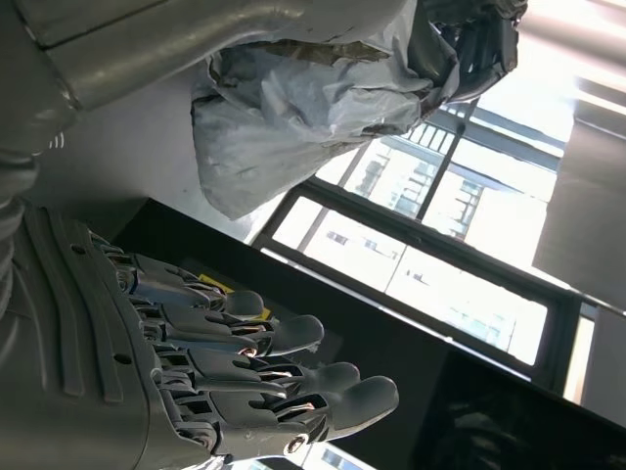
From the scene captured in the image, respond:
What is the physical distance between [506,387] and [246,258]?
0.315 meters

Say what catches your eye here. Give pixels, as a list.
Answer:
- parcel (311, 98)

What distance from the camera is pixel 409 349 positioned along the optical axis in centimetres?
45.1

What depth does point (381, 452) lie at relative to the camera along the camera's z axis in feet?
1.313

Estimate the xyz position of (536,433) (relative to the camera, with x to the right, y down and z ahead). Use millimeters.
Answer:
(225, 200, 422)

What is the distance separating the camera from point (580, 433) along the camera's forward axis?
0.422 metres

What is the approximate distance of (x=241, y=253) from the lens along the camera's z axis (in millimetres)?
499

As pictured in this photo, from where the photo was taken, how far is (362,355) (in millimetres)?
445

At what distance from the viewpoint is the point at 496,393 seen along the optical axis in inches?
17.21

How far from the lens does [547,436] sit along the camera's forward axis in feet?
1.382

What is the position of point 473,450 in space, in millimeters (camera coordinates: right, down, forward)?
(157, 211, 409)

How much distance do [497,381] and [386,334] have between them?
0.406ft

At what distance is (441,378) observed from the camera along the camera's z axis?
17.31 inches
